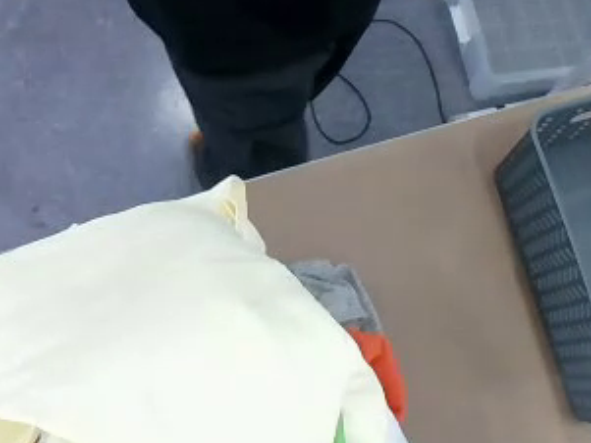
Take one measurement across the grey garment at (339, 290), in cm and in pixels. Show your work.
Actual span ≈ 9.1 cm
Edge pixels: (313, 261), (378, 332)
Span in the image = √((378 - 313)² + (332 - 261)²) = 96 px
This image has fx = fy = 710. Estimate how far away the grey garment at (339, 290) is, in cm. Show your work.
Distance from the camera = focal length · actual span / span in the image = 710 · 9.1 / 96 = 67.3 cm
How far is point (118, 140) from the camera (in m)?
1.573
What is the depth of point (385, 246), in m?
0.675
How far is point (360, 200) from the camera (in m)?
0.682
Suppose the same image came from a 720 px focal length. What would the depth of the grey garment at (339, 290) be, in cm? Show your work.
Distance from the camera = focal length · actual span / span in the image = 720 · 9.1 / 96 = 68.2 cm
